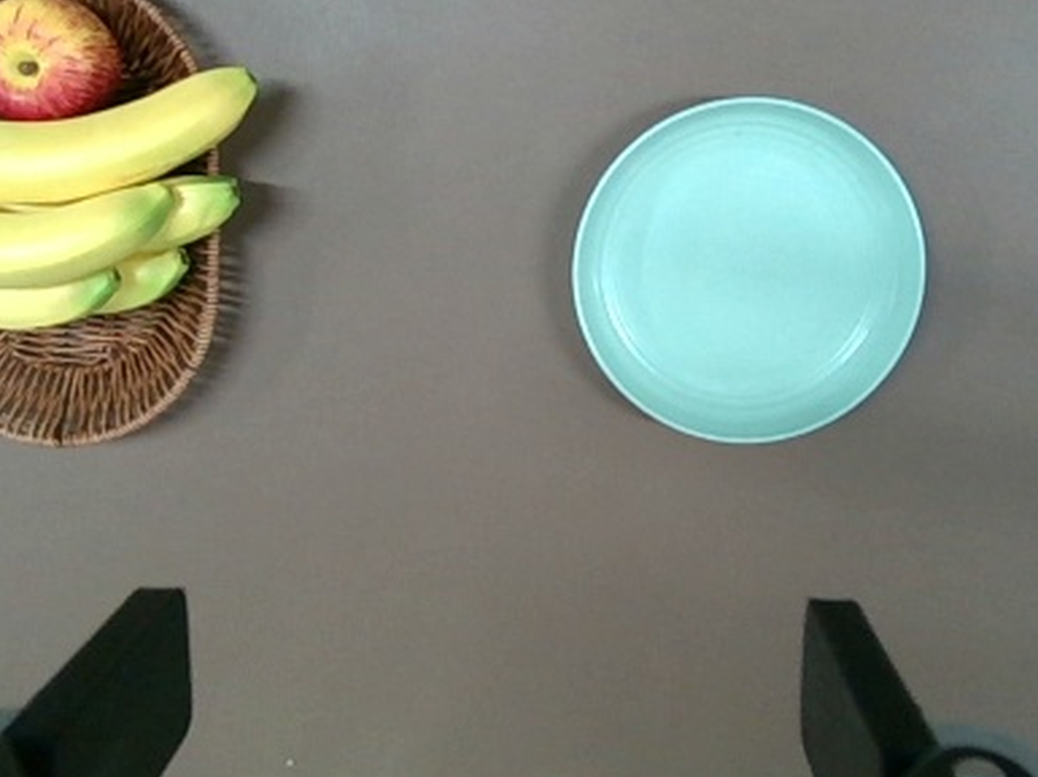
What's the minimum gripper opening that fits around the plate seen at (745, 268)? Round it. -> Somewhere near 0.20 m.
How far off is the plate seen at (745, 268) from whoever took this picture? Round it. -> 0.61 m, roughly.
